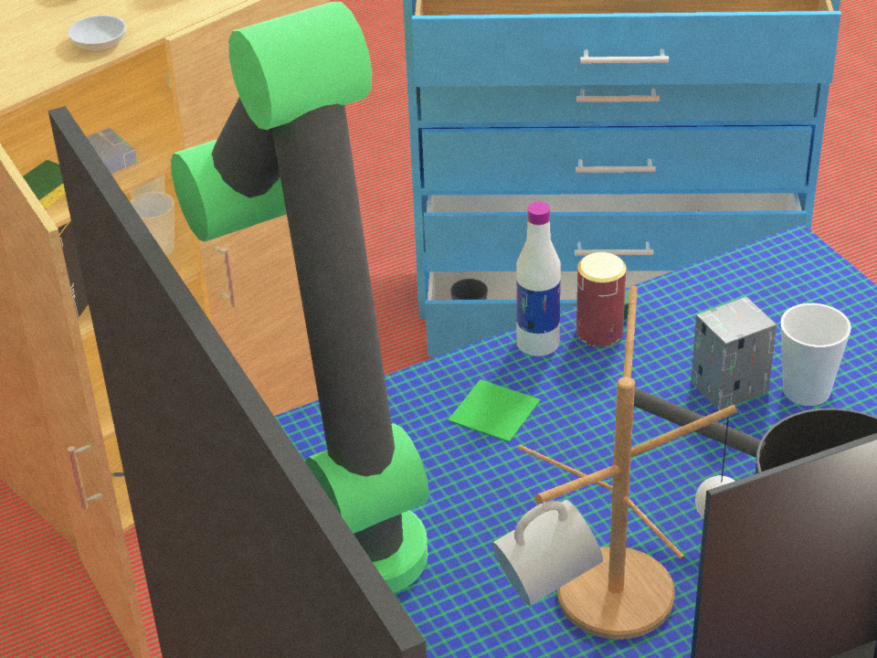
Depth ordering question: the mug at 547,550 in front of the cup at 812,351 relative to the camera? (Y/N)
Y
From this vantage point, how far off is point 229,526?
1.72 meters
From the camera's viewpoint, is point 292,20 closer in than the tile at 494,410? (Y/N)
Y
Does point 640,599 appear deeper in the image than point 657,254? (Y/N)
N
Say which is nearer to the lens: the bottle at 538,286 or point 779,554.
Point 779,554
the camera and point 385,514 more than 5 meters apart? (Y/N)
N
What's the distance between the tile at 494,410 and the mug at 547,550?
0.49 meters
